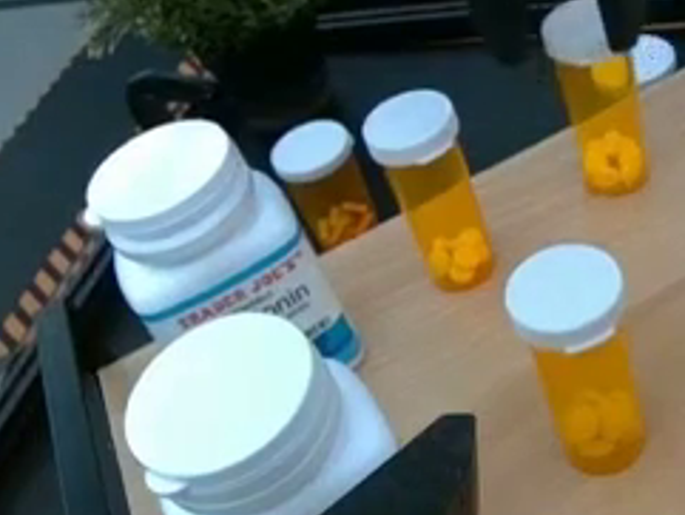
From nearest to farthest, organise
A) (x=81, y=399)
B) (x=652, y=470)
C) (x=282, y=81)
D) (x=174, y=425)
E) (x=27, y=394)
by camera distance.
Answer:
(x=174, y=425)
(x=652, y=470)
(x=81, y=399)
(x=27, y=394)
(x=282, y=81)

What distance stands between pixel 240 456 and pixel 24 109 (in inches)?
104.40

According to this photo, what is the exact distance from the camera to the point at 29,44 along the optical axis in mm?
2946

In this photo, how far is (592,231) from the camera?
29.3 cm

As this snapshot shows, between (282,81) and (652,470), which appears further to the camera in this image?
(282,81)

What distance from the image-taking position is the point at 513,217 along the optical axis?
1.022 ft

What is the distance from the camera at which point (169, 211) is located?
23.3 cm

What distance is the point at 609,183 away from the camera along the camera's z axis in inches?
11.67

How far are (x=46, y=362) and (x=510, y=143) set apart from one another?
0.352m

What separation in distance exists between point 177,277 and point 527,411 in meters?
0.100

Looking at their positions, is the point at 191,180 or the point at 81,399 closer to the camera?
the point at 191,180

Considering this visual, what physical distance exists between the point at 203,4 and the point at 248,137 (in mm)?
134

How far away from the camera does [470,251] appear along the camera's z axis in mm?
288

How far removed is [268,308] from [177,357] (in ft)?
0.218

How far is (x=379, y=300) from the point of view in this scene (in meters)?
0.306

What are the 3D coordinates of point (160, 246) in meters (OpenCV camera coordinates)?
(-0.044, -0.002, 0.238)

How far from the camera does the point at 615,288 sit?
0.632 ft

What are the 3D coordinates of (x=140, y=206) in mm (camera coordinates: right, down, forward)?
(-48, -12, 236)

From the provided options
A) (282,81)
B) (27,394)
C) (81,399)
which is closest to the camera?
(81,399)

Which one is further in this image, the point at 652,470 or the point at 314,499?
the point at 652,470

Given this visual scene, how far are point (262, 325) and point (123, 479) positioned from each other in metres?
0.122

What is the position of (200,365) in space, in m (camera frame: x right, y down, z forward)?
(-0.027, 0.021, 0.186)

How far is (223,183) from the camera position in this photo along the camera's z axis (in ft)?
0.786
